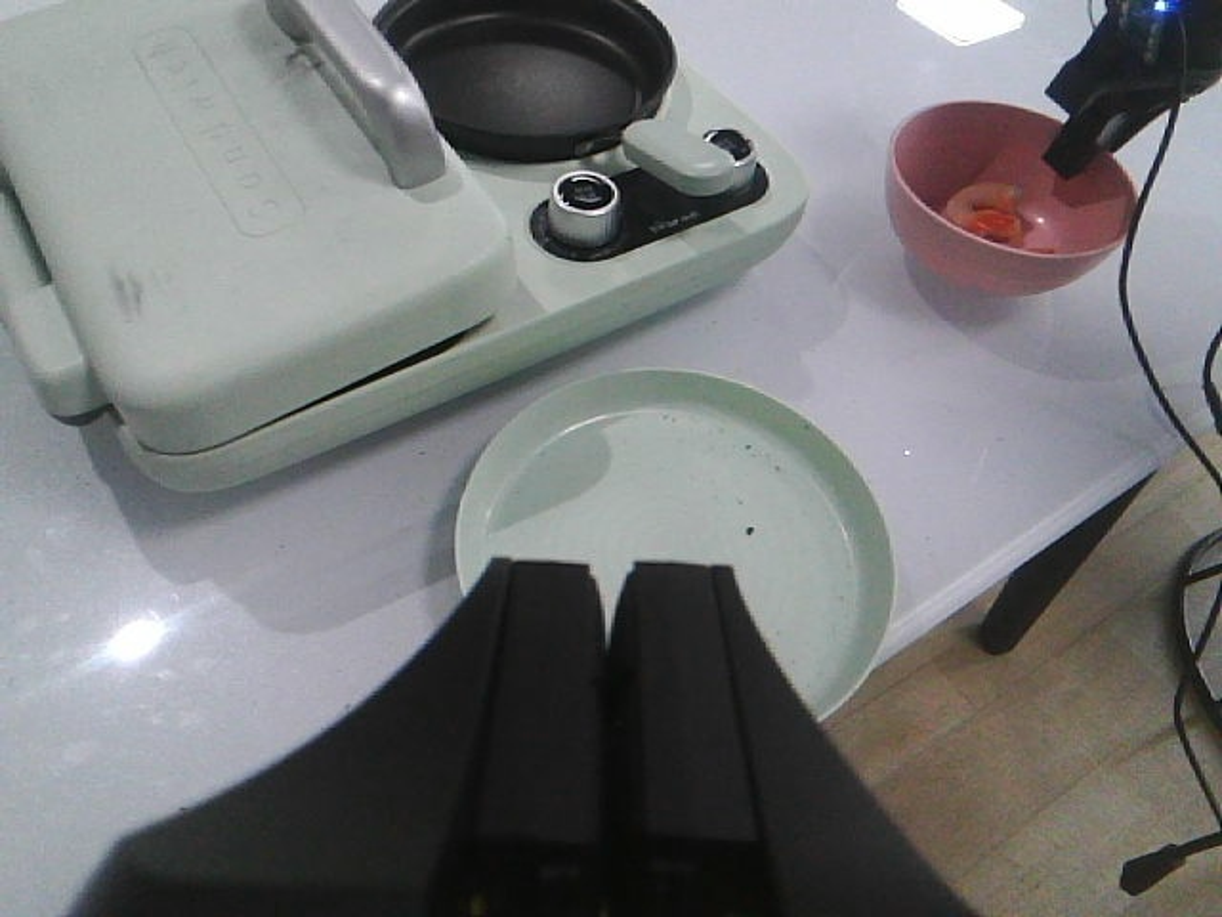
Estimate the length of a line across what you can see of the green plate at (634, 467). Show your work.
Real span: about 18.3 cm
Edge pixels: (487, 445), (891, 590)
Span in pixels = sqrt((891 - 487)^2 + (590 - 445)^2) = 429 px
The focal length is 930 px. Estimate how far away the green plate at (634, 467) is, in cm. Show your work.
Depth = focal length * real span / span in pixels = 930 * 18.3 / 429 = 39.7 cm
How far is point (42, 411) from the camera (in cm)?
43.0
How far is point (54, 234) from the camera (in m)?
0.369
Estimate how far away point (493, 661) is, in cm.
9.1
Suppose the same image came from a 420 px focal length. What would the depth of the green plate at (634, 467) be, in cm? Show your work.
Depth = focal length * real span / span in pixels = 420 * 18.3 / 429 = 17.9 cm
